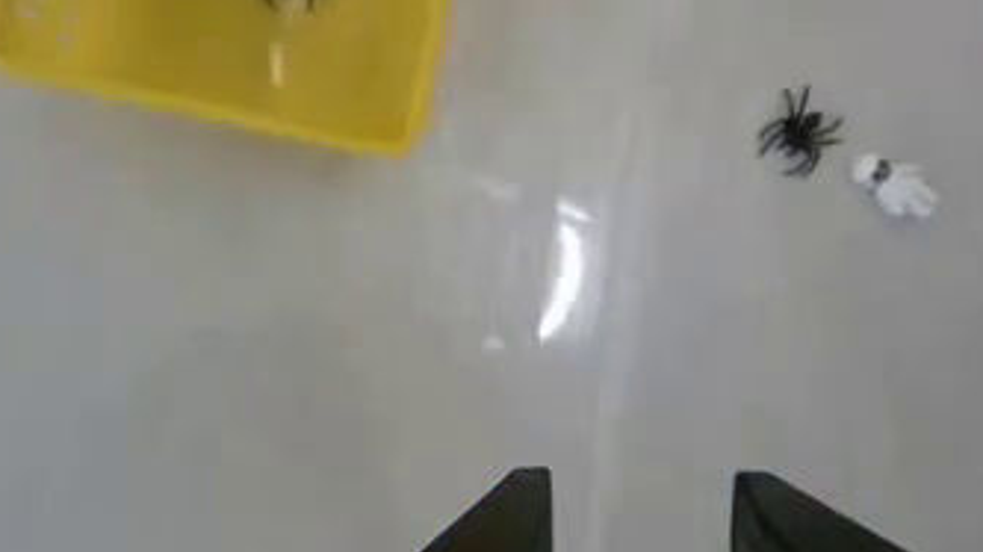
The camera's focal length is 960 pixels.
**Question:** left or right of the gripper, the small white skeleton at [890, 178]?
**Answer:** Right

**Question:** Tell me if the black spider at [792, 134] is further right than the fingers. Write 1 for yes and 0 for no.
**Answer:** 1

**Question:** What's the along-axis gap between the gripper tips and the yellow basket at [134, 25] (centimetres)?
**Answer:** 21.1 centimetres

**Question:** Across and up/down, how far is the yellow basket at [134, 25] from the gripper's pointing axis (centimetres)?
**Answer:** Left: 14.2 centimetres / up: 4.8 centimetres

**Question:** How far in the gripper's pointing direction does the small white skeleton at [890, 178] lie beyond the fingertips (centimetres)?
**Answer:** 25.7 centimetres

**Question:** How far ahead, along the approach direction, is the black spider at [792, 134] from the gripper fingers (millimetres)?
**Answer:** 259 millimetres

